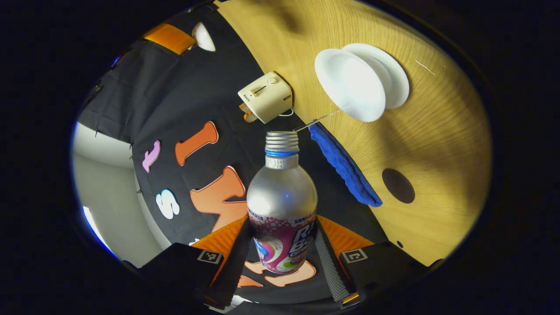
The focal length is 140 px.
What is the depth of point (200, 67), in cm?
43.8
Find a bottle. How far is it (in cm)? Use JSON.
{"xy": [282, 205], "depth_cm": 9.0}
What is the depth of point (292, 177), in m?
0.098
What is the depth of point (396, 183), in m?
0.186
